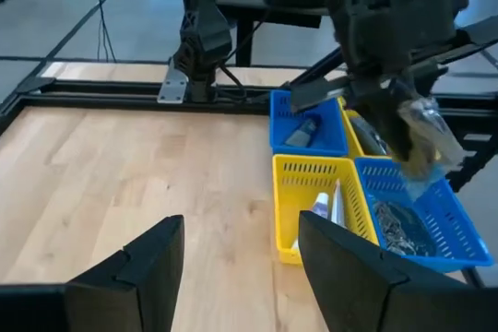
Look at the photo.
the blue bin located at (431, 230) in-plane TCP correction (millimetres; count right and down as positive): 281, 156
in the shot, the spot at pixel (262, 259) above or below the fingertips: below
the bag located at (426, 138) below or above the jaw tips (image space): above
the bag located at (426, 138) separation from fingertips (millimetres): 235
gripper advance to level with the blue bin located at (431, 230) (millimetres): 248
